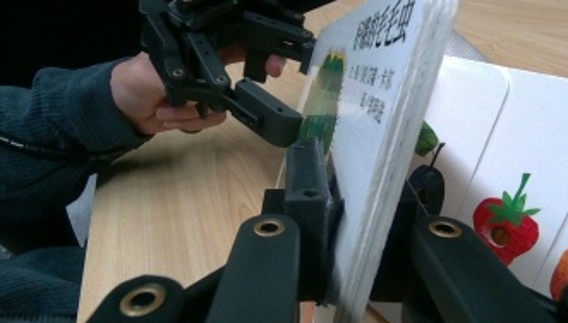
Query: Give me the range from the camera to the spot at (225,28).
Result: Roughly 0.236 m
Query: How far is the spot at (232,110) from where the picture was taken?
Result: Roughly 0.199 m
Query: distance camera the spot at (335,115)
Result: Roughly 0.112 m
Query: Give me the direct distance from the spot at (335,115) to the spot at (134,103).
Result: Roughly 0.208 m
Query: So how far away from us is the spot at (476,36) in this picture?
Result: Roughly 0.382 m
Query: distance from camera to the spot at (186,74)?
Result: Roughly 0.200 m
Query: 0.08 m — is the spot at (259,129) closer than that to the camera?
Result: Nope
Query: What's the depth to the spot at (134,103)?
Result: Roughly 0.277 m
